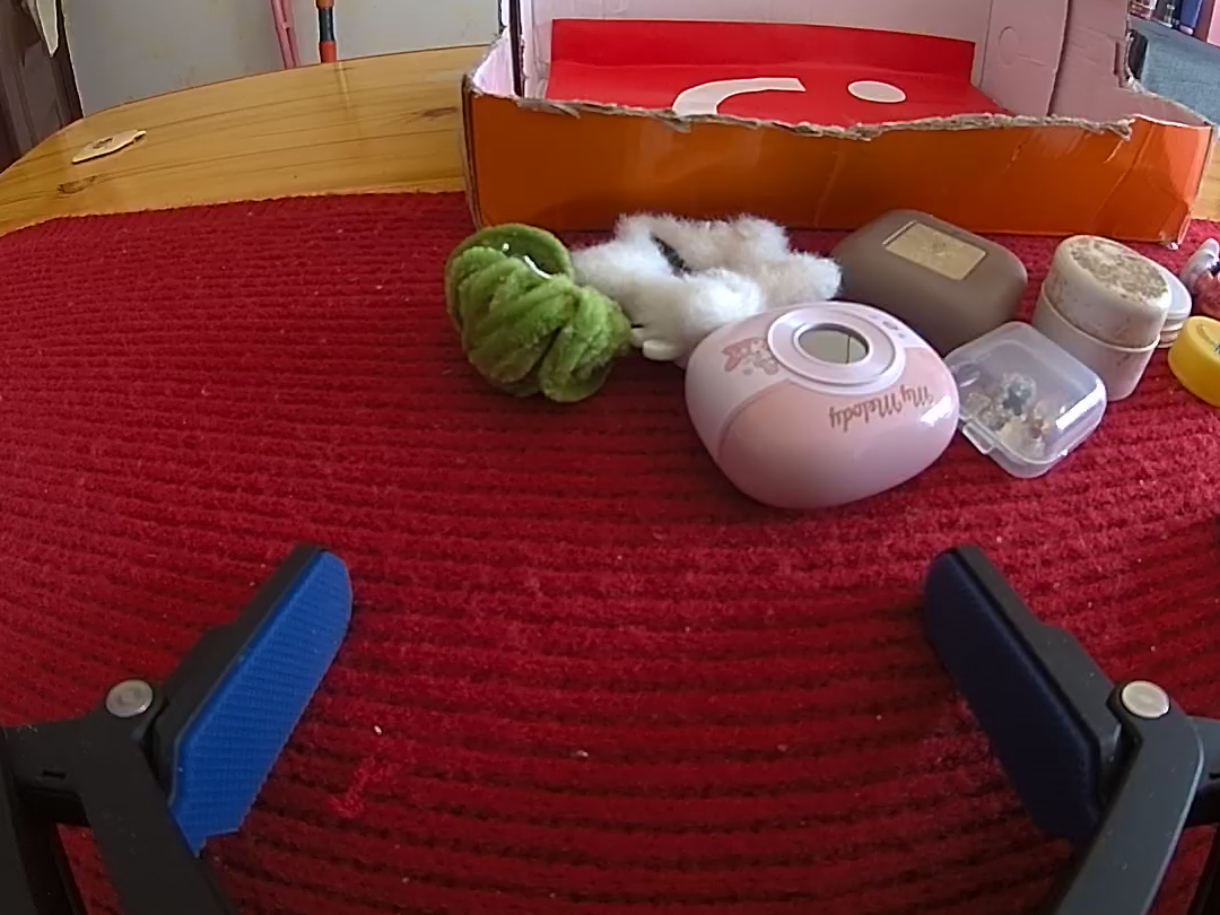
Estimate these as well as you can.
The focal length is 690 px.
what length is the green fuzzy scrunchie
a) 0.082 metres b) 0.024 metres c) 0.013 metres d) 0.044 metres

d

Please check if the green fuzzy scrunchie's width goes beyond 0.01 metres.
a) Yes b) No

a

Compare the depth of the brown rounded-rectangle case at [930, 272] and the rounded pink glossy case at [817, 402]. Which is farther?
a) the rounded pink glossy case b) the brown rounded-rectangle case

b

